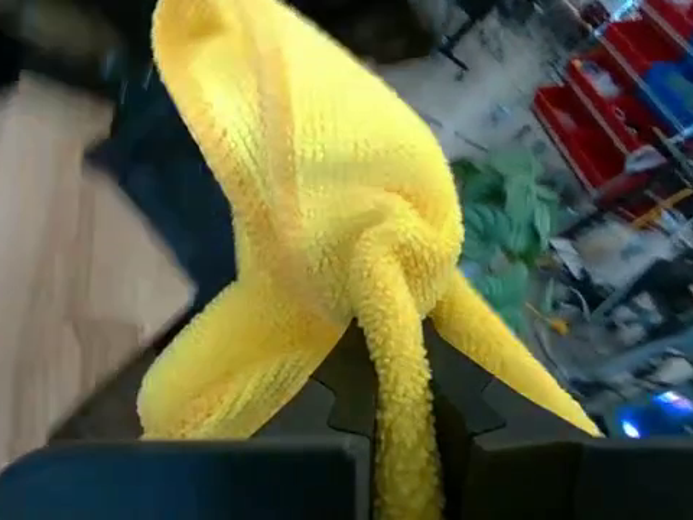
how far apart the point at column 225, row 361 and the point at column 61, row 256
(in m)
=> 0.217 meters
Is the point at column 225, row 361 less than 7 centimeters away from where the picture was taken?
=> no
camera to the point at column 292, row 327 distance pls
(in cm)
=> 11.3 centimeters
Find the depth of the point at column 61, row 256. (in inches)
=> 10.9 inches
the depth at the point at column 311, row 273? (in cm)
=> 11.0 centimeters
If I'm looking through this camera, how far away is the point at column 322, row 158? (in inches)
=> 4.5 inches
